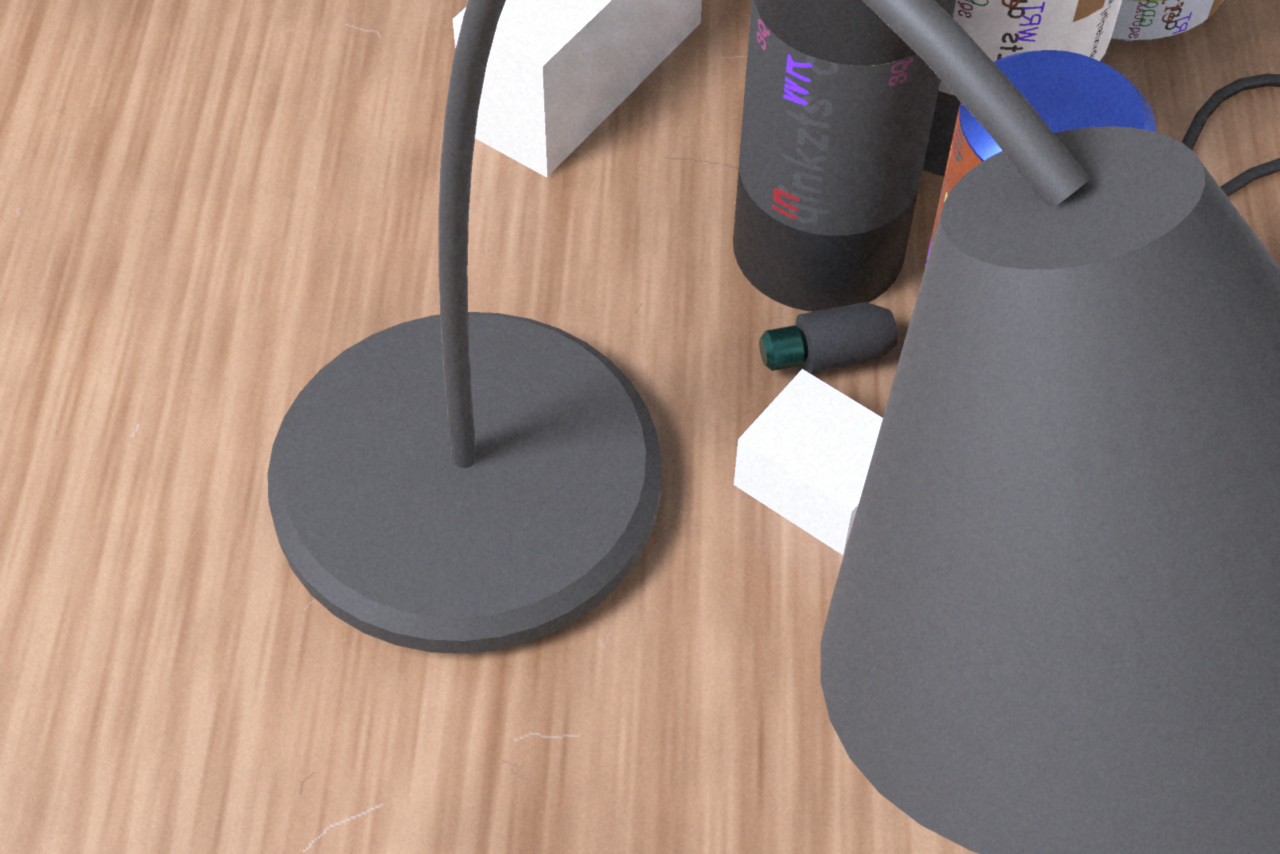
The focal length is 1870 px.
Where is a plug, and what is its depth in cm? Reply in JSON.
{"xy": [831, 339], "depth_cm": 60.3}
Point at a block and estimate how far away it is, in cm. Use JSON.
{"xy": [810, 458], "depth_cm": 56.8}
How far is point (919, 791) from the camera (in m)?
0.313
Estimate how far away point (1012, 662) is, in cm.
29.3
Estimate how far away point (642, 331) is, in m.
0.627
